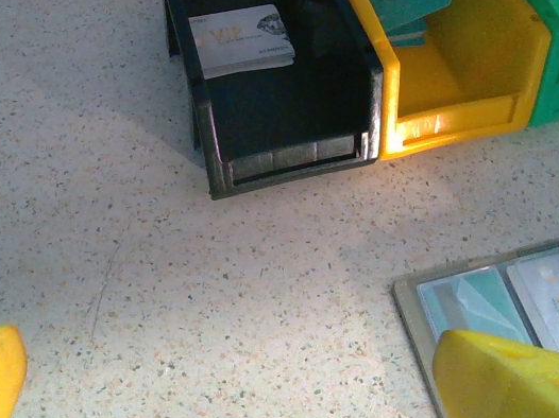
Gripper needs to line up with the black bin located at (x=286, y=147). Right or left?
right

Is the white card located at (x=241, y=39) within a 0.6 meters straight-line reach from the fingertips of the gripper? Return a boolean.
true

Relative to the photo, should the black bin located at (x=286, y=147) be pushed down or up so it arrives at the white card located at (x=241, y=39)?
up

